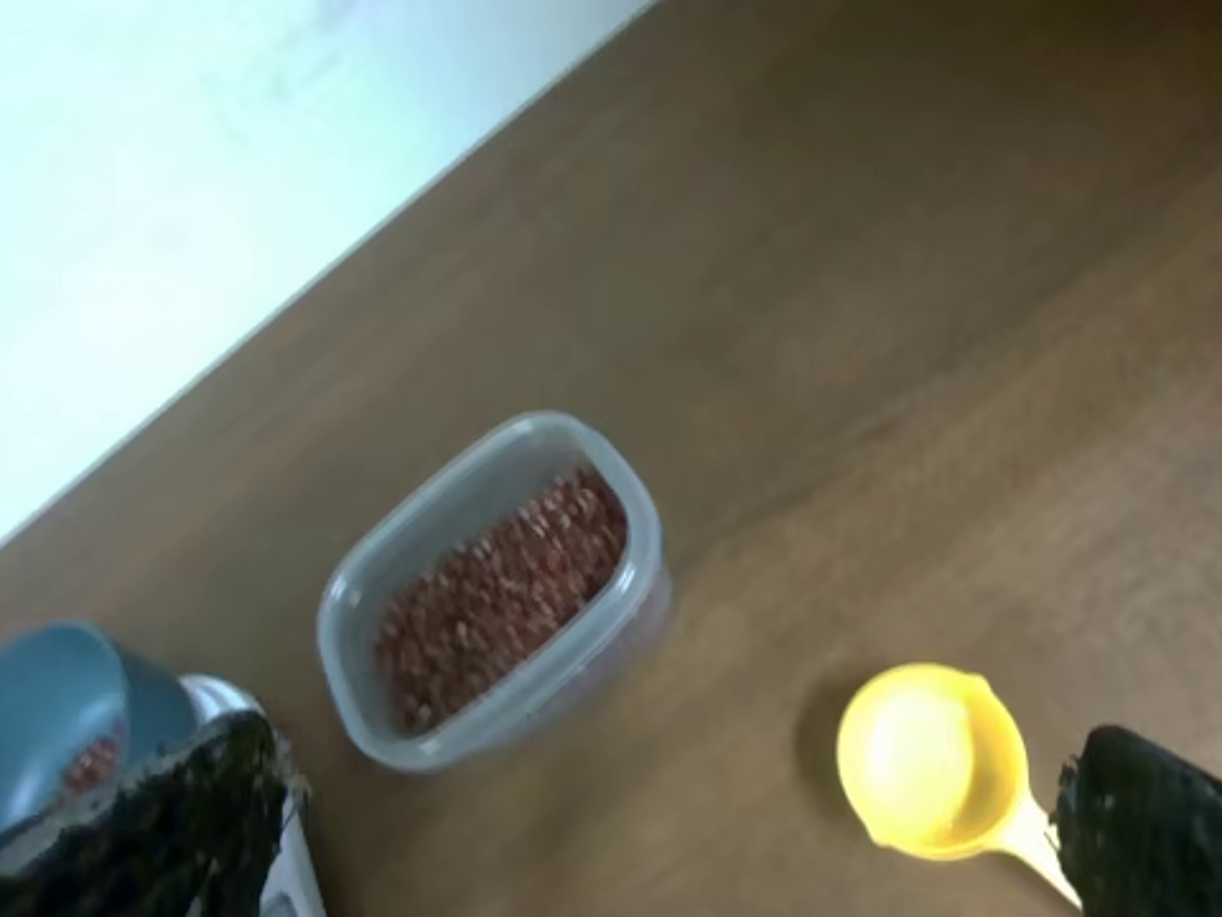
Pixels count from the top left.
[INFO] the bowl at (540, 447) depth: 39.0 cm
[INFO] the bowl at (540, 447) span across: 16.2 cm
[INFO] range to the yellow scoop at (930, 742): 31.3 cm
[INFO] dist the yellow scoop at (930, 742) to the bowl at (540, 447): 21.1 cm
